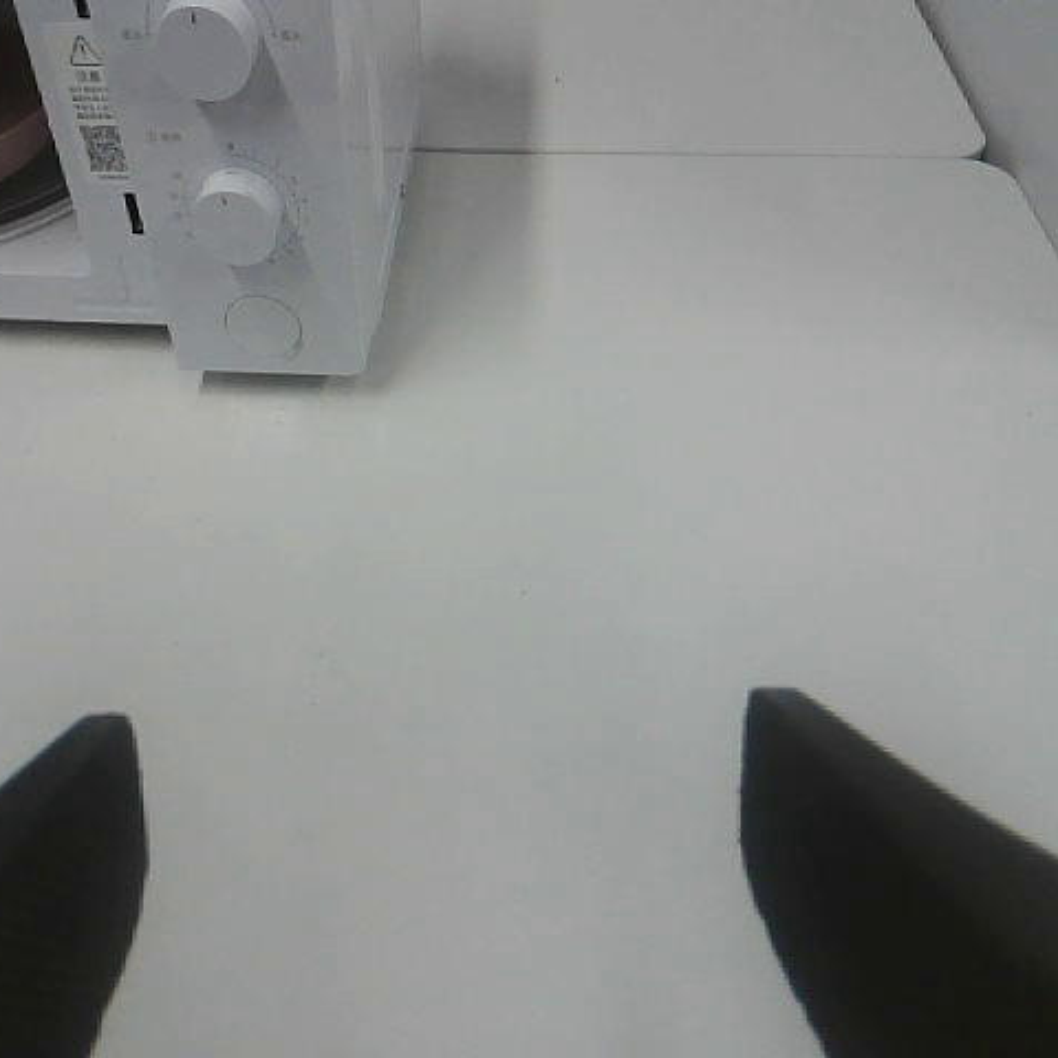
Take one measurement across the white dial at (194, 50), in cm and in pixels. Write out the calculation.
Physical size ≈ 3.8 cm
Opposite edges: (153, 50), (258, 50)
Size in pixels = 258 - 153 = 105 px
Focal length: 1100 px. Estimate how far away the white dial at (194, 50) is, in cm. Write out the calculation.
Distance = focal length · physical size / size in pixels = 1100 · 3.8 / 105 = 39.8 cm
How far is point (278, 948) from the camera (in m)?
0.359
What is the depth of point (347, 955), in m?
0.358
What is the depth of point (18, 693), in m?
0.430
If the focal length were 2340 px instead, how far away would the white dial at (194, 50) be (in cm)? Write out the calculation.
Distance = focal length · physical size / size in pixels = 2340 · 3.8 / 105 = 84.7 cm
